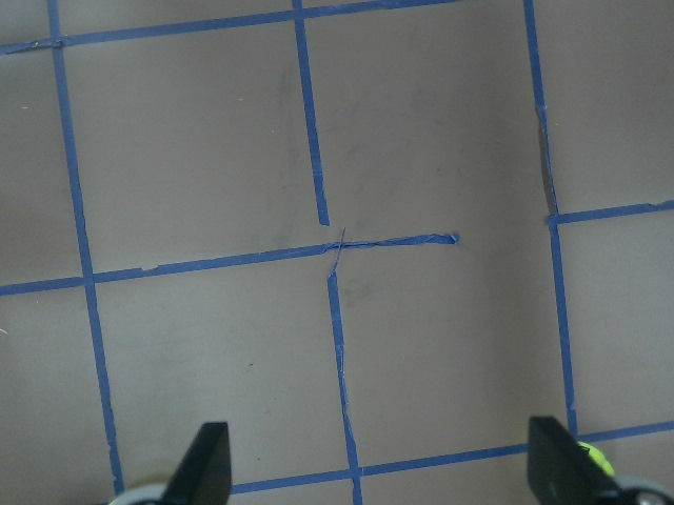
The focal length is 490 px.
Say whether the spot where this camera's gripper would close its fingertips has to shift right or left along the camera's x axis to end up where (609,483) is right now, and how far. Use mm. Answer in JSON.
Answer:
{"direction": "right", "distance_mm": 49}

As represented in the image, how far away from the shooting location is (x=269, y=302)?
1.659 ft

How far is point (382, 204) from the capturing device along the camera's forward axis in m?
0.505

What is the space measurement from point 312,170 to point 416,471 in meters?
0.337

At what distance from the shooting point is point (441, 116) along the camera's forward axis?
0.503 meters

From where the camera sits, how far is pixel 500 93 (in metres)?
0.505

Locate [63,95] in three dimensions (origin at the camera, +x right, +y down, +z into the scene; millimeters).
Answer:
(-274, -159, 486)

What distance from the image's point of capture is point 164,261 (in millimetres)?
499

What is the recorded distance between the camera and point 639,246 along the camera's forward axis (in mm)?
519

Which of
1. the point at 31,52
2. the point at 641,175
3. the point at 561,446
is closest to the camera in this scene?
the point at 561,446

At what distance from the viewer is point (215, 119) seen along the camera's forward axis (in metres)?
0.493

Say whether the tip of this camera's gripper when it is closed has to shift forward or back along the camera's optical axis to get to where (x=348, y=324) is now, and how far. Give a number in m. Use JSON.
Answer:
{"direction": "forward", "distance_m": 0.350}

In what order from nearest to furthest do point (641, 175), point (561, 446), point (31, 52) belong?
point (561, 446)
point (31, 52)
point (641, 175)

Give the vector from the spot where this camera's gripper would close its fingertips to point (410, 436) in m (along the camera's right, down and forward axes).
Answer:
(0.064, 0.136, 0.359)

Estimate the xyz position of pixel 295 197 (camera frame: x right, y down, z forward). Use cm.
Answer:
(-4.4, -5.9, 50.1)

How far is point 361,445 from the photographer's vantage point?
51.8 cm

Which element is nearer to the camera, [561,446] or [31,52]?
[561,446]

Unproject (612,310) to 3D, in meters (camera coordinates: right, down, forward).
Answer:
(0.293, 0.060, 0.522)

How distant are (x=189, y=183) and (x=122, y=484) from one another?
321mm

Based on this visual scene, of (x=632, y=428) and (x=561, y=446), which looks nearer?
(x=561, y=446)

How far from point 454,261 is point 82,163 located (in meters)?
0.391

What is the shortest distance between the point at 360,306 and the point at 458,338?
0.109 meters

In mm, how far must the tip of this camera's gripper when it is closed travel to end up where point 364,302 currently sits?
350

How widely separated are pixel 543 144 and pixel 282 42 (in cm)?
28.8

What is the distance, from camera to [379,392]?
516 millimetres

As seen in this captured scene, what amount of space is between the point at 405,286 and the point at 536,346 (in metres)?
0.155

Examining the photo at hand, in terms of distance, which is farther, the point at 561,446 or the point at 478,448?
the point at 478,448
